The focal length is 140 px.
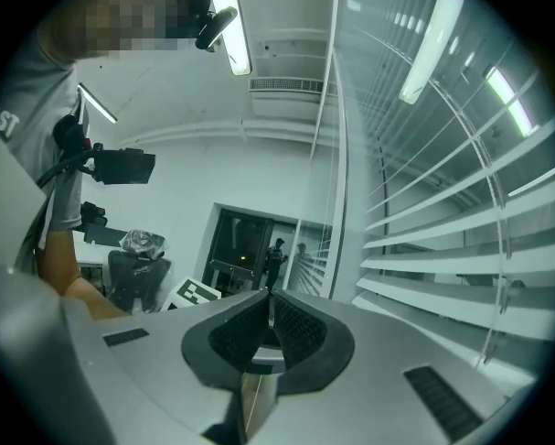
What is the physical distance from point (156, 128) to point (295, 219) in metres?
3.727

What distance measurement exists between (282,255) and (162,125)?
3.722 m

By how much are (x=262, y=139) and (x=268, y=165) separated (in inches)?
18.96

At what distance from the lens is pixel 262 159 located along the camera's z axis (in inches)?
80.76

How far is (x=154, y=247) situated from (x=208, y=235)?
3.771 ft

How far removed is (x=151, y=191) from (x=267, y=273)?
262.6 centimetres

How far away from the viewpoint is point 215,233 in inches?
82.56

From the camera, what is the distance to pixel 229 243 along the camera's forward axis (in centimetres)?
206.6

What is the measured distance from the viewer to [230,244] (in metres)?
2.061

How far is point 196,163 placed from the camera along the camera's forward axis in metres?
2.103

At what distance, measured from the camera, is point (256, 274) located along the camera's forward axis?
1.958 m

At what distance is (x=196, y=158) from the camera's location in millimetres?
2122

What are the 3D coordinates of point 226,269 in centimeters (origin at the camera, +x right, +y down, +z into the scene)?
(-79.8, 73.8, 200.3)

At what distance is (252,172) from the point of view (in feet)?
6.641

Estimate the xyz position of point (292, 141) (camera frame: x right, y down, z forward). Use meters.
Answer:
(0.248, -1.325, 2.074)

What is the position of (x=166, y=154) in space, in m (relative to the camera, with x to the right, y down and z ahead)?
(-2.239, -1.413, 2.173)

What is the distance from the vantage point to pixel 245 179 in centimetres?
201.1

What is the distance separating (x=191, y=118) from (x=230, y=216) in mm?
2117
